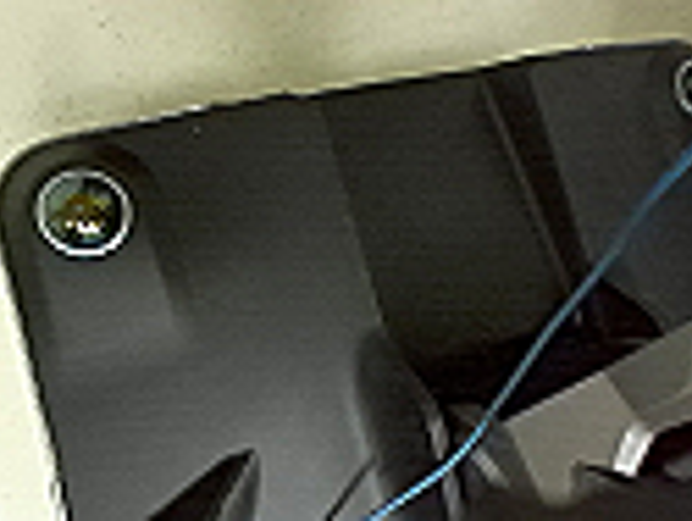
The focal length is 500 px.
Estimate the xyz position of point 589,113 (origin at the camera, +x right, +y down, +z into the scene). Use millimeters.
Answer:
(214, -129, 447)

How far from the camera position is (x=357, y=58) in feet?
2.231

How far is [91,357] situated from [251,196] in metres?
0.146

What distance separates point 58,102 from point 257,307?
407mm

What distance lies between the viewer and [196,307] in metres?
0.329

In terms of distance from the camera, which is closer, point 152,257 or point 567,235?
point 152,257

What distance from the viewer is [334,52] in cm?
67.0

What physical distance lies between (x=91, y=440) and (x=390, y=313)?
0.728 feet

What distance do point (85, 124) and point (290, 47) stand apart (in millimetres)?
271

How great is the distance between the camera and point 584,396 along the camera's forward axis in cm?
25.3

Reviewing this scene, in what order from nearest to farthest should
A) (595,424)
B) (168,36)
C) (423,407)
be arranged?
1. (595,424)
2. (423,407)
3. (168,36)

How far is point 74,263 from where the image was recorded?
1.016 feet

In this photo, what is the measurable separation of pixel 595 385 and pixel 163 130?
0.299 meters

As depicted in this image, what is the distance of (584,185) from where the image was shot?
0.434 metres

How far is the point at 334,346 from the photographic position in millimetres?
345

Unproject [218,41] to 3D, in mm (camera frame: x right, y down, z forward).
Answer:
(-159, -273, 621)

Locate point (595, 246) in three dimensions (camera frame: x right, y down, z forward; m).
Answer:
(0.210, -0.012, 0.428)

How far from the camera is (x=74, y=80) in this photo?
566 millimetres

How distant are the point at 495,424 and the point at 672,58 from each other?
40.4 cm

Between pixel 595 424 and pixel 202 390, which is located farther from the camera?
pixel 202 390

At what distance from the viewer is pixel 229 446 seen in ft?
1.063

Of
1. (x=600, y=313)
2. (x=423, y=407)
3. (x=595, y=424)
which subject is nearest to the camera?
(x=595, y=424)

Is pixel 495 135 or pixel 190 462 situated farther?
pixel 495 135
